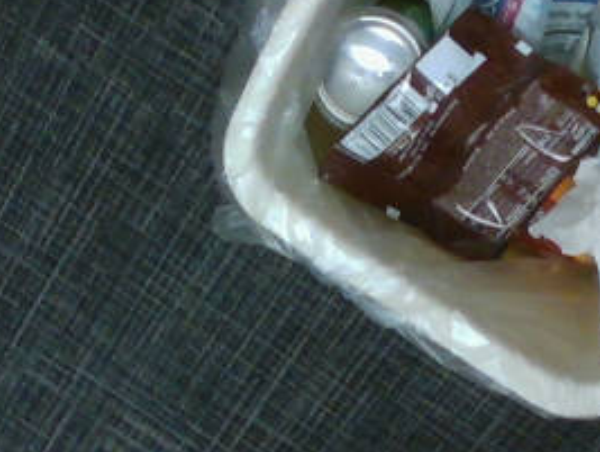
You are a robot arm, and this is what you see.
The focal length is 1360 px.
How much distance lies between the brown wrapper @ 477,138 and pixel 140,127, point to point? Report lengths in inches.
As the crow flies, the brown wrapper @ 477,138 to pixel 140,127 is 16.1 in.
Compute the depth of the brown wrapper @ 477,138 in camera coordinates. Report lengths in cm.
From where the picture was taken, the brown wrapper @ 477,138 is about 60.0 cm away.
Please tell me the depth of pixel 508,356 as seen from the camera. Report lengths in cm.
The range from the camera to pixel 508,356 is 56.7 cm.
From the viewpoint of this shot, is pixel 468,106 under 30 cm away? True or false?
False
